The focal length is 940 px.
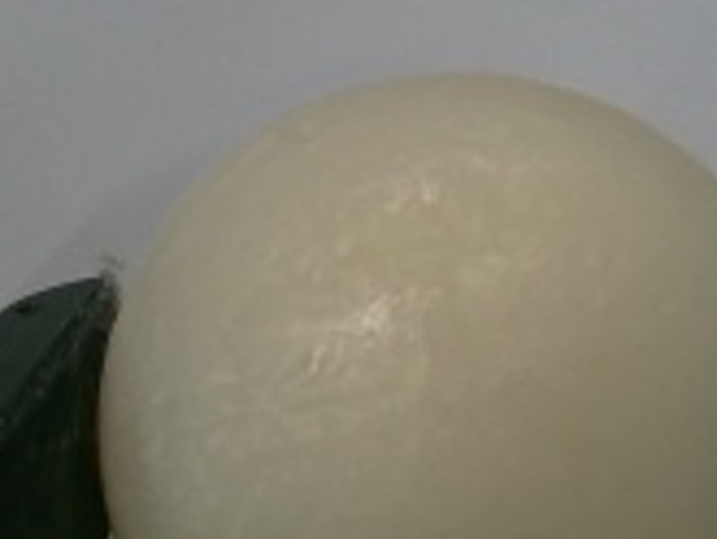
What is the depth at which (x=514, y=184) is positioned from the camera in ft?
0.250

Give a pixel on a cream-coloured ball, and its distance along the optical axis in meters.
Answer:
(467, 432), 0.070 meters

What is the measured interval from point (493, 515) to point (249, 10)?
8.6cm

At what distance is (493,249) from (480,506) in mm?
19

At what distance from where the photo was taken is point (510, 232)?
0.074 metres

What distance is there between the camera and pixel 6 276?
11.7 cm

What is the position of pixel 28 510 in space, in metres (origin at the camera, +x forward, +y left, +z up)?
(0.072, 0.026, -0.019)

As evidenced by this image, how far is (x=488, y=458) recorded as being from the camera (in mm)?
69

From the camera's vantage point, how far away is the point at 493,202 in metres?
0.075

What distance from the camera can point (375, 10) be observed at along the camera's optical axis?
13.1cm

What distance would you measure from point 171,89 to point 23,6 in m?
0.025

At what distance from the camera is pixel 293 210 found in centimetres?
7.8

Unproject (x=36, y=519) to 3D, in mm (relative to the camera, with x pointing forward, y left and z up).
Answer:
(74, 26, -20)

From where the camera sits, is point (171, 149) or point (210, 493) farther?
point (171, 149)

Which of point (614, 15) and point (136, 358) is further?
point (614, 15)

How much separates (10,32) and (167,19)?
0.022 m

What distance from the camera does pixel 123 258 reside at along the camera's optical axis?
0.388 ft
